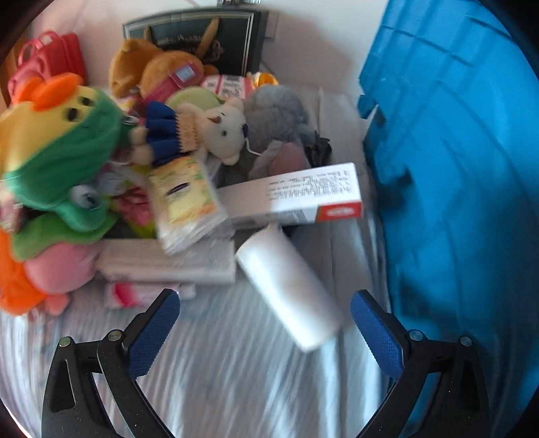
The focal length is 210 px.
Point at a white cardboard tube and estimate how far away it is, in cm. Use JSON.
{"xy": [268, 257], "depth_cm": 16.2}
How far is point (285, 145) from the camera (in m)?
0.19
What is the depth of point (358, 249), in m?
0.21
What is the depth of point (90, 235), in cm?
13.0
